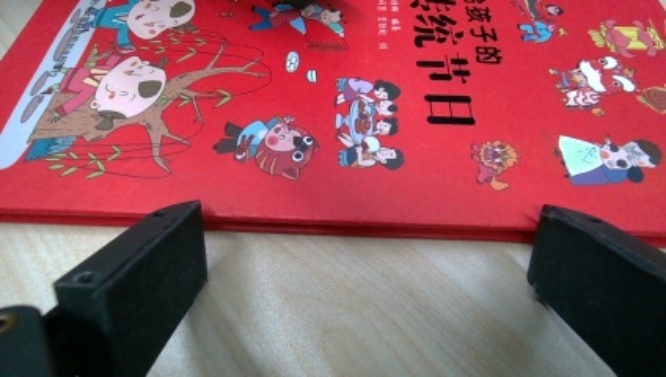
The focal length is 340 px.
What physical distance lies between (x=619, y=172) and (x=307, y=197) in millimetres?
84

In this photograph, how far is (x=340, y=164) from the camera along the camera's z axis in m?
0.094

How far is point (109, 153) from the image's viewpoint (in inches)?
3.83

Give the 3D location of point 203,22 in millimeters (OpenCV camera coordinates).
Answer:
(-48, -62, 126)

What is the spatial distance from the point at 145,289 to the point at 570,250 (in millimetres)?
82

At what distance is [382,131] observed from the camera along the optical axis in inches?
3.89

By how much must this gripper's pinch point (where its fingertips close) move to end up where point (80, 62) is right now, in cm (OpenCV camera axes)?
(-9.4, -4.9, 0.2)

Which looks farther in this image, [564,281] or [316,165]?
[316,165]

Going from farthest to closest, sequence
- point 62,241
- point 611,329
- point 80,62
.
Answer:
point 80,62 → point 62,241 → point 611,329

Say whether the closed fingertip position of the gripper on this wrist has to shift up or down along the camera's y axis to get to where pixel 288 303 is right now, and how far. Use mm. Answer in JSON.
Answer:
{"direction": "down", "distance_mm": 25}

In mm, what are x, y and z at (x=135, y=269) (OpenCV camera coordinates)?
(-33, 13, 56)

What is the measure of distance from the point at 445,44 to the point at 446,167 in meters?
0.050

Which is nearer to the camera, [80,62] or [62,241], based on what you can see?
[62,241]

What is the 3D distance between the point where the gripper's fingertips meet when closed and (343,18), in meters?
0.072

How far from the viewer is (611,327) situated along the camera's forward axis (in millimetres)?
61

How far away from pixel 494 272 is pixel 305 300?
0.054 meters

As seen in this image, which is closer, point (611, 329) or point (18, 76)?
point (611, 329)

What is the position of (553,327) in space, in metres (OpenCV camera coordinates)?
(0.058, 0.037, 0.090)

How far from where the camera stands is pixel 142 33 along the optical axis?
122 mm

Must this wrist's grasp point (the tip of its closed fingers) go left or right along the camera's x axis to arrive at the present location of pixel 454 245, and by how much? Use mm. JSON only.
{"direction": "right", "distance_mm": 27}

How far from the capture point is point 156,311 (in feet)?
0.201

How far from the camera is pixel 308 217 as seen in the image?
3.37 inches

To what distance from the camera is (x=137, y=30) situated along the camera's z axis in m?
0.123

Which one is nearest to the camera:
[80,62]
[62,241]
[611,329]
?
[611,329]

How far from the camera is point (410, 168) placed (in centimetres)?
9.3

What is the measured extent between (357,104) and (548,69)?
0.063 m
